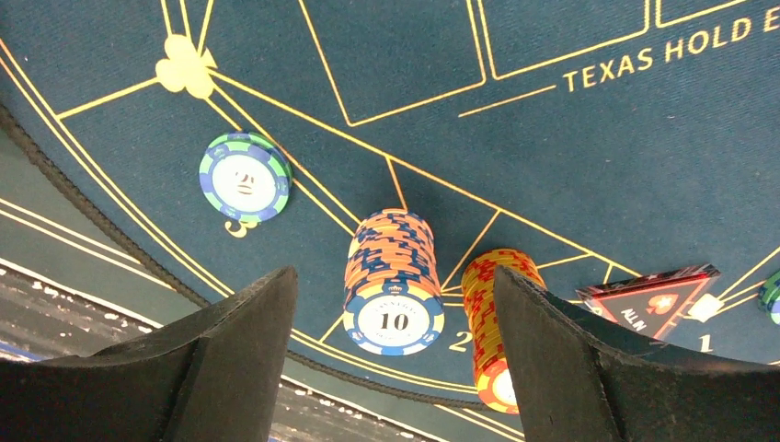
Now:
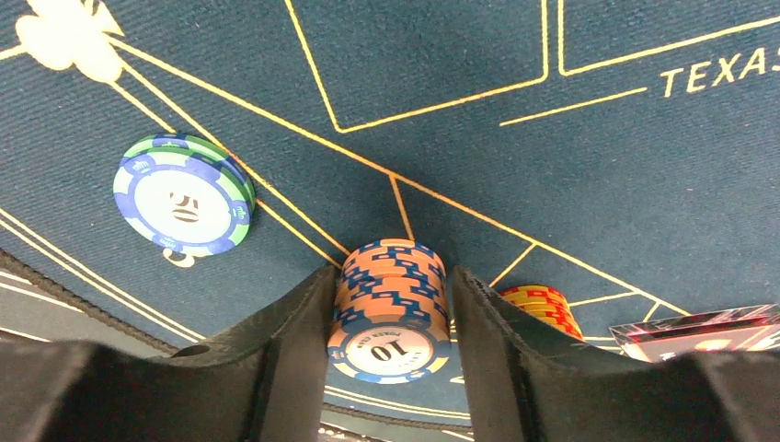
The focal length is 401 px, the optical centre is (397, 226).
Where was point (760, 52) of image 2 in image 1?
[626, 58]
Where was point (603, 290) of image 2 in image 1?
[562, 253]
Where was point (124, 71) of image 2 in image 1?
[214, 90]
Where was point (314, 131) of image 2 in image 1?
[333, 125]
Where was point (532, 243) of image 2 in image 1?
[497, 210]
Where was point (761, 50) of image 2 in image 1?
[626, 56]
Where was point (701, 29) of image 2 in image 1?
[582, 45]
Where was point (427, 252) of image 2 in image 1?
[417, 218]
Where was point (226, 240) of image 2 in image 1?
[271, 209]
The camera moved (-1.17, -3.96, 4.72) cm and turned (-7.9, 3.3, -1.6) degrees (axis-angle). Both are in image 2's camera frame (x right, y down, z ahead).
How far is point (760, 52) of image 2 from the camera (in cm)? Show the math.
Same point in image 1: (626, 58)
Lens distortion: small
Without the rotation = (626, 58) rotated by (7.9, -3.3, 1.6) degrees = (616, 2)
Shift in x = 616 − 760 = -144 px
Pixels from centre = 616 − 397 = 219 px
Depth = (focal length × move right − pixels from centre × move ahead) / shift = (401 × (-1.17) − 219 × 4.72) / (-144) = (-469.17 − 1033.68) / (-144) = -1502.85 / (-144) = 10.4 cm
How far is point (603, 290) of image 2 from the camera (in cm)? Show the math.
Same point in image 1: (562, 253)
Lens distortion: small
Without the rotation = (562, 253) rotated by (7.9, -3.3, 1.6) degrees = (535, 202)
Shift in y = 202 − 290 = -88 px
Pixels from centre = 202 − 226 = -24 px
Depth = (focal length × move down − pixels from centre × move ahead) / shift = (401 × (-3.96) − (-24) × 4.72) / (-88) = (-1587.96 − (-113.28)) / (-88) = -1474.68 / (-88) = 16.8 cm
